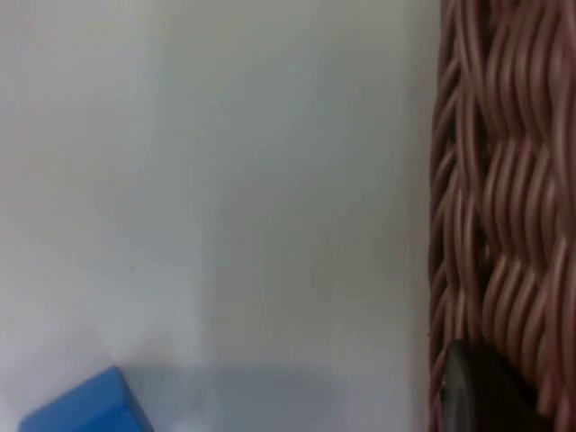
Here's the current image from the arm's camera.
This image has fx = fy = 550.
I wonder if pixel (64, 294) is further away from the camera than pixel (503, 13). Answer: yes
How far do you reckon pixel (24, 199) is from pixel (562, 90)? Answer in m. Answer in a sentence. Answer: The segment joining pixel (24, 199) and pixel (562, 90) has a length of 0.135 m.
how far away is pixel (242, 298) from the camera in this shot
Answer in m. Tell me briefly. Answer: The image puts pixel (242, 298) at a depth of 0.179 m.
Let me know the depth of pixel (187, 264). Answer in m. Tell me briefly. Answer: The distance from the camera to pixel (187, 264) is 0.172 m.
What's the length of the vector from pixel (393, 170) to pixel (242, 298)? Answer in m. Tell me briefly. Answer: The distance from pixel (393, 170) to pixel (242, 298) is 0.072 m.
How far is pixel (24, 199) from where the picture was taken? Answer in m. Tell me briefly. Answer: The distance from the camera to pixel (24, 199) is 0.155 m.
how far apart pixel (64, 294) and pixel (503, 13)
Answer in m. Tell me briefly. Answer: The Euclidean distance from pixel (64, 294) to pixel (503, 13) measures 0.133 m.
